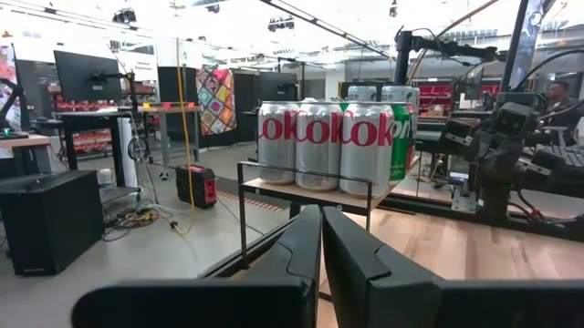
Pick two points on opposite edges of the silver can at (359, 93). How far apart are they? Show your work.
Physical span ~ 5.6 cm
Opposite edges: (348, 93), (376, 93)
Span in the image = 376 - 348 = 28 px
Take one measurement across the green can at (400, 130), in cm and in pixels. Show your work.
Physical span ~ 11.6 cm
Opposite edges: (400, 180), (401, 103)
Span in the image = sqrt((401 - 400)**2 + (180 - 103)**2) = 77 px
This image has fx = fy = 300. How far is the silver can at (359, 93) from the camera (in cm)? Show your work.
Distance = focal length * physical span / span in the image = 300 * 5.6 / 28 = 60.0 cm
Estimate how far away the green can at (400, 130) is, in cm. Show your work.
Distance = focal length * physical span / span in the image = 300 * 11.6 / 77 = 45.2 cm
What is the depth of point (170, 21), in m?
4.773
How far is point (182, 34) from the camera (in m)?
4.862
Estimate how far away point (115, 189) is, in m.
3.069
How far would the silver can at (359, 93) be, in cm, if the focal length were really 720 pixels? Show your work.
Distance = focal length * physical span / span in the image = 720 * 5.6 / 28 = 144.0 cm
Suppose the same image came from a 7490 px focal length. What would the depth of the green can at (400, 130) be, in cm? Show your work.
Distance = focal length * physical span / span in the image = 7490 * 11.6 / 77 = 1128.4 cm
